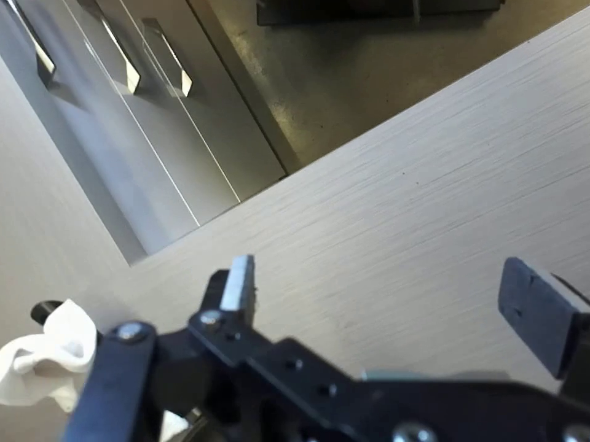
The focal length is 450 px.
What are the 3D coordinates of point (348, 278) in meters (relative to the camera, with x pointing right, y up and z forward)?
(0.051, -0.056, 0.436)

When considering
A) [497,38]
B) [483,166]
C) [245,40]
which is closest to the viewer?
[483,166]

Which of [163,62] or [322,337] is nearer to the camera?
[322,337]

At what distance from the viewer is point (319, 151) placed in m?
1.394

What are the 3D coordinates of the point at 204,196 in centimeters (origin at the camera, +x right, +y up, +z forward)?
(-16.2, 4.5, 81.1)

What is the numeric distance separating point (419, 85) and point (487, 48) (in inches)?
7.54

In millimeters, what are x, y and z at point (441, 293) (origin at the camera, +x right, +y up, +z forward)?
(135, -67, 416)

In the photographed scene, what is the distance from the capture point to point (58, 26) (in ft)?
2.180

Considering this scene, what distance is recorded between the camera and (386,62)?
1287 millimetres

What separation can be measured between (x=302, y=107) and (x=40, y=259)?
38.72 inches

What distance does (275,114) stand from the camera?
4.621ft

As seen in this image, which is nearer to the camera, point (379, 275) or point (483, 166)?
point (483, 166)

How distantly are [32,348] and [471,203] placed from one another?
15.84 inches

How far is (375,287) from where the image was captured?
1.412 ft

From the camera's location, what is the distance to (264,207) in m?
0.442

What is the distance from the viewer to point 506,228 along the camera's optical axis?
0.388 meters

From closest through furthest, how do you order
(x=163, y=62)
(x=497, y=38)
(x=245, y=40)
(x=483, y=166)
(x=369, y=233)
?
(x=483, y=166) → (x=369, y=233) → (x=163, y=62) → (x=497, y=38) → (x=245, y=40)

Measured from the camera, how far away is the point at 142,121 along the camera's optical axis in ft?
2.469

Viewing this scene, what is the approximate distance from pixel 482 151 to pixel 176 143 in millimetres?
582

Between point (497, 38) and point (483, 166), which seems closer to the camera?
point (483, 166)

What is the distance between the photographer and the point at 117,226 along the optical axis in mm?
545

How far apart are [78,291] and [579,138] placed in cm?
53.7
